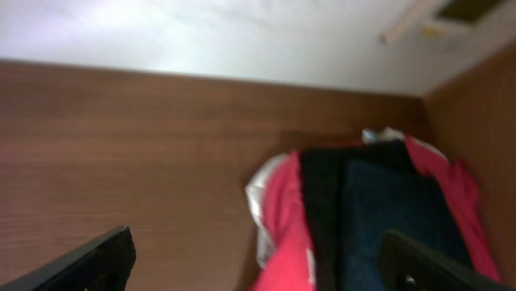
Input: How far is the navy garment at pixel column 387, row 218 laterally from where the fingertips are?
Output: 8 inches to the right
Input: Check whether the black garment at pixel column 323, row 201 sits less than 20 inches away from the jaw tips. Return a boolean.
Output: True
Input: how far till the fingertips are even with the navy garment at pixel column 387, row 218
Output: 9 inches
